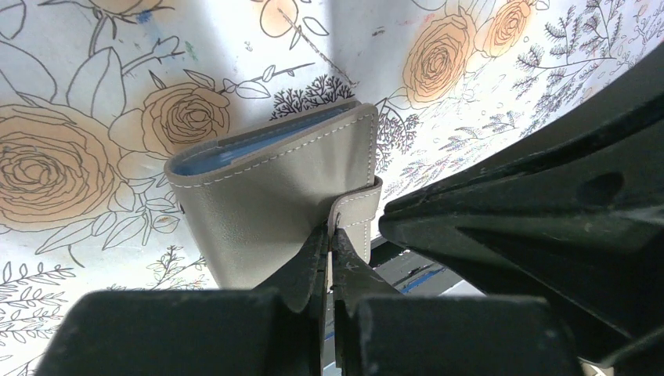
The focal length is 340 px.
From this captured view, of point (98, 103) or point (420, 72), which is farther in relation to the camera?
point (420, 72)

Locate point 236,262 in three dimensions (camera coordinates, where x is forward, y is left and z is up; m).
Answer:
(0.129, 0.038, -0.027)

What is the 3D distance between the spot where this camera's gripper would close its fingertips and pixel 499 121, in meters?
0.132

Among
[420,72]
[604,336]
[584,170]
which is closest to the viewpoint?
[584,170]

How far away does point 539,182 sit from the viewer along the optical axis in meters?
0.080

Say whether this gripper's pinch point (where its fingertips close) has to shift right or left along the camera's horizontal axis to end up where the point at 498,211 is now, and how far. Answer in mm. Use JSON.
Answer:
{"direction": "right", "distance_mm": 46}

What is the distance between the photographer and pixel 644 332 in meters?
0.078

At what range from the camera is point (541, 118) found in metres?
0.231

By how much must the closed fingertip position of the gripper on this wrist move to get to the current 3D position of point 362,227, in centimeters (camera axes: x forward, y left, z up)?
(1.1, -1.6, 0.2)

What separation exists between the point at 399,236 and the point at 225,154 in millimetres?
70

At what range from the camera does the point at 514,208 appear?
84 mm

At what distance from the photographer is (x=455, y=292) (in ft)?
1.196

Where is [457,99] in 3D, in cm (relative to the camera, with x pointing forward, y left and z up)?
(16.9, -6.2, 4.7)

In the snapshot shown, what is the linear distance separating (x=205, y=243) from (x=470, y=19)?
0.456 feet

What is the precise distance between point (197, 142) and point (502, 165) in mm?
94

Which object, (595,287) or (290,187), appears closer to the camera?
(595,287)

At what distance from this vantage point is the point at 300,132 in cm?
11.3

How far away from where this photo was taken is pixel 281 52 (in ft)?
0.351

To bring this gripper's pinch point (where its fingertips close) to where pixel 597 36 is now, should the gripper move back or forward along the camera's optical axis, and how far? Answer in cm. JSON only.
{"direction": "forward", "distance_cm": 5.3}

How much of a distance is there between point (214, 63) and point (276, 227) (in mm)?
62

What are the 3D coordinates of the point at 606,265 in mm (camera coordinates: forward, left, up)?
(86, -71, -19)

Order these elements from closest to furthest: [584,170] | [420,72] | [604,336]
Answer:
[584,170]
[604,336]
[420,72]

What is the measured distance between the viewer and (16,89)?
7.9 cm

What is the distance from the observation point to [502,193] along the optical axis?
8.8 cm

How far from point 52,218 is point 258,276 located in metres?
0.073

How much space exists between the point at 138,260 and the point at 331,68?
102 millimetres
